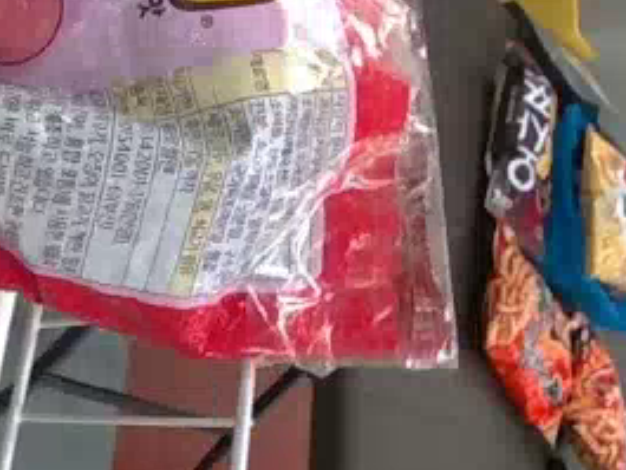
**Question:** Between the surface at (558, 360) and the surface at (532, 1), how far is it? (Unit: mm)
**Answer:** 584

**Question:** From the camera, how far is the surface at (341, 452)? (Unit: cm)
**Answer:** 79.7

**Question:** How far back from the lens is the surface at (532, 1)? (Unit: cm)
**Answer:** 143.4

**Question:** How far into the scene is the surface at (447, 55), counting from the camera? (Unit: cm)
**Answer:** 110.8

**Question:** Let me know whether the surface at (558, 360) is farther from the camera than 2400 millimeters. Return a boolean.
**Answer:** false

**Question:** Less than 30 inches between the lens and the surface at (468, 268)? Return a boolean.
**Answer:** false

